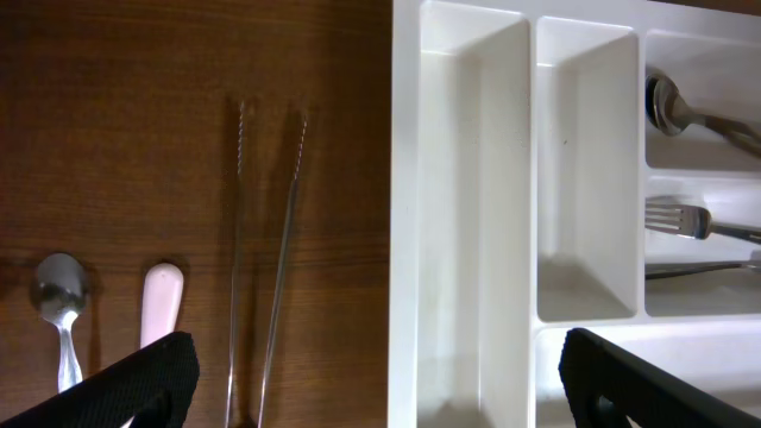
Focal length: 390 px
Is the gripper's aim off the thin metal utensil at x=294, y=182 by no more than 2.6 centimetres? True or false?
false
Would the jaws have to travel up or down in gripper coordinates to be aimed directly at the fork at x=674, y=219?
down
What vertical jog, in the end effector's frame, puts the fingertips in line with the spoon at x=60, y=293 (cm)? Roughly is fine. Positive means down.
7
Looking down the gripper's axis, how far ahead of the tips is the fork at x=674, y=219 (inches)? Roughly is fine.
8
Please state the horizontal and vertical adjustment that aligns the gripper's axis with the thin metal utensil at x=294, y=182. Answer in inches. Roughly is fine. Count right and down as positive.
-2, 1
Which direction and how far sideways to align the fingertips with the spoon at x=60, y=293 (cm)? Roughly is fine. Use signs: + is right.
-19
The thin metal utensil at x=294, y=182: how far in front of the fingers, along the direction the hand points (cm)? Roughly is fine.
17
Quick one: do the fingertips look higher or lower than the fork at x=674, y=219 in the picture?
lower
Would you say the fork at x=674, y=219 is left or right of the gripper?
right
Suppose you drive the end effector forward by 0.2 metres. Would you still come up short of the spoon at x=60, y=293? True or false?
false
